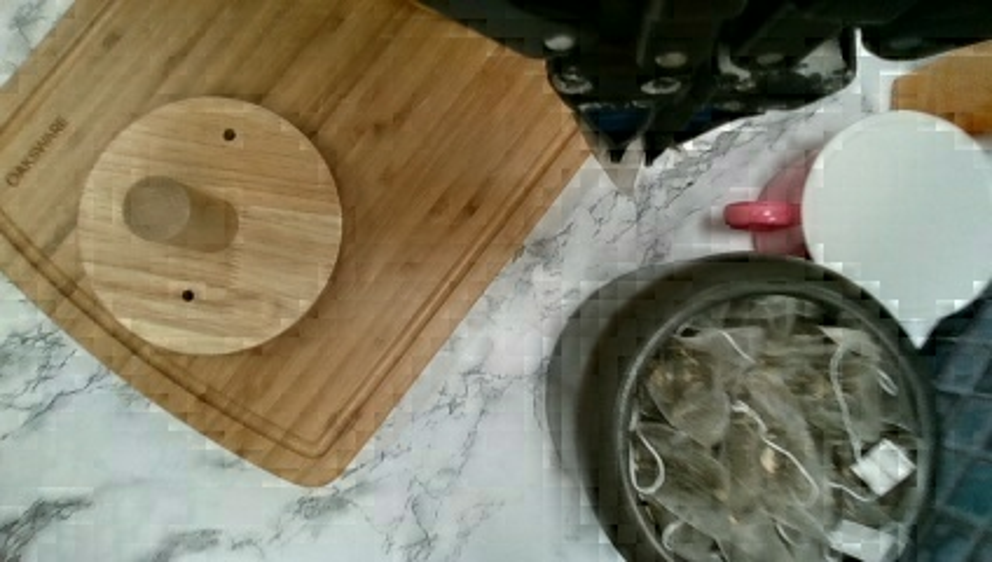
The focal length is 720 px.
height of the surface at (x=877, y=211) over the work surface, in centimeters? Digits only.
8.3
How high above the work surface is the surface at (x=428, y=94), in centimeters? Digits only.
1.5
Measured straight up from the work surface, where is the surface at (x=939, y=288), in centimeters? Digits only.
8.4
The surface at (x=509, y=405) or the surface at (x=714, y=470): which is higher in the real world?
surface at (x=714, y=470)
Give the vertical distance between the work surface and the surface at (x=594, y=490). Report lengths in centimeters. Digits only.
12.8
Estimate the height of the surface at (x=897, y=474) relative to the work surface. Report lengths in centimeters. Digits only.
14.4
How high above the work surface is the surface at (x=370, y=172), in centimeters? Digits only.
1.6
